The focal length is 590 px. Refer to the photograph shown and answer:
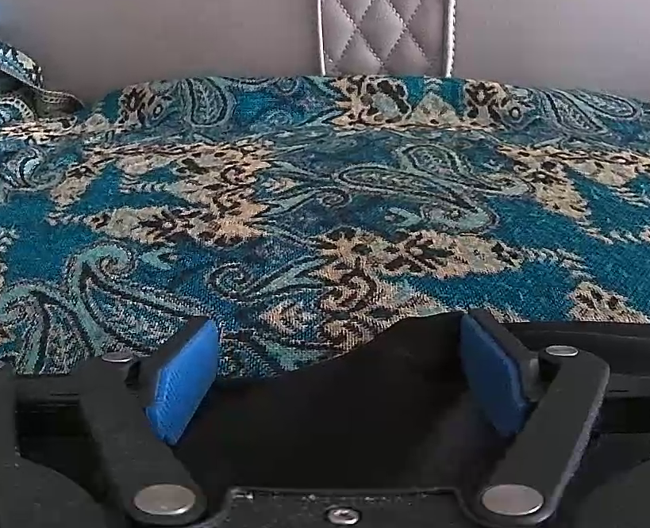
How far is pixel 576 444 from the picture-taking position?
0.073 meters

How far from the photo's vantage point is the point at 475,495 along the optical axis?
6.4cm

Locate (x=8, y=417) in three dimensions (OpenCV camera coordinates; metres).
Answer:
(-0.046, 0.024, 0.077)

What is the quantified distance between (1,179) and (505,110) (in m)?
0.292

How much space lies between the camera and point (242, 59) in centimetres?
36.9

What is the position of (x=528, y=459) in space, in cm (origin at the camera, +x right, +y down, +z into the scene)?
(2.6, 2.6, 7.0)

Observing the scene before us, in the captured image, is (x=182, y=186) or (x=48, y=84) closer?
(x=182, y=186)

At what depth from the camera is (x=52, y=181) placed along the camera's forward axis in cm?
28.1

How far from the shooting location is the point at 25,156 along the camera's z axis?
12.06 inches

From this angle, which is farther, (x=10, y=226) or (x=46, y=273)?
(x=10, y=226)

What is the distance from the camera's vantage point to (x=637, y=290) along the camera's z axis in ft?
0.575

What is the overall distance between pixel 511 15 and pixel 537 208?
0.173 metres

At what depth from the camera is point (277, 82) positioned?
0.358m

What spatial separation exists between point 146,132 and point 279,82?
0.090 m

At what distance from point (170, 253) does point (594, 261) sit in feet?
0.507

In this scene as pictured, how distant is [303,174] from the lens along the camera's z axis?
267 millimetres

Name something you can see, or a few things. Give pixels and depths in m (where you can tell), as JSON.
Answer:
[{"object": "pants", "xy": [394, 399]}, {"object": "throw", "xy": [267, 201], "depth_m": 0.247}]

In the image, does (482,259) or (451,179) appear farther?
(451,179)
